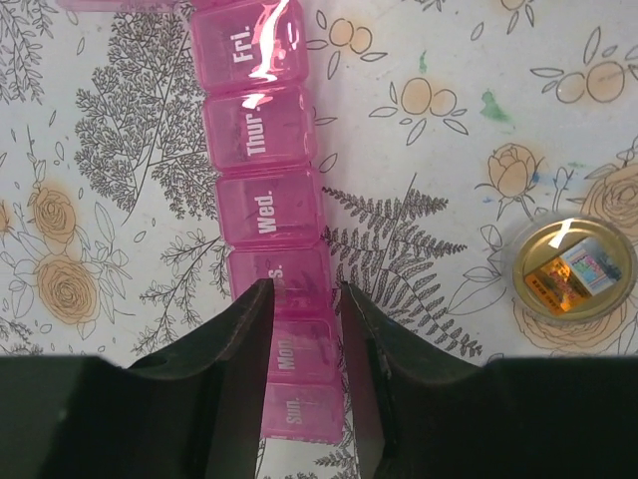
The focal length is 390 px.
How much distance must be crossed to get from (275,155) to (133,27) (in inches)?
3.59

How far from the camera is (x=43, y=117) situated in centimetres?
18.5

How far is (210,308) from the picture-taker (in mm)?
187

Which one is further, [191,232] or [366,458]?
[191,232]

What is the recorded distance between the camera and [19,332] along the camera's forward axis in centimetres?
22.4

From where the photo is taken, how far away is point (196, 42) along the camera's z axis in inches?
5.43

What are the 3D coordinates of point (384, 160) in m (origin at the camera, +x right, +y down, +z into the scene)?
(0.028, -0.032, 0.152)

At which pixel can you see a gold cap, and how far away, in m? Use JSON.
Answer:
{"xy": [573, 267], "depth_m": 0.131}

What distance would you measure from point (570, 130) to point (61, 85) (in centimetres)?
21.3

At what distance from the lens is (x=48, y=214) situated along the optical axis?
0.198 metres

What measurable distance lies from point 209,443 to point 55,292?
0.634 ft

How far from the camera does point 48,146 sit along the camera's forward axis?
7.40 inches

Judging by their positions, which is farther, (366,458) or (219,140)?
(219,140)

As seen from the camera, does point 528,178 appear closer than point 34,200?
Yes

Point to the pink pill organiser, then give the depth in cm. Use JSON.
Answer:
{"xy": [261, 150], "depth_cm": 13.7}

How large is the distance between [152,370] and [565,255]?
131 millimetres

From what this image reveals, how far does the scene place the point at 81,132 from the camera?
0.182m

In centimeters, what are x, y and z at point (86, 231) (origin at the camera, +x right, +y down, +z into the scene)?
(-11.3, -0.6, 19.5)

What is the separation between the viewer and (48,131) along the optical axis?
18.6 cm

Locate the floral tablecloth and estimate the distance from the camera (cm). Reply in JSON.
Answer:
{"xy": [121, 250], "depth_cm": 19.2}
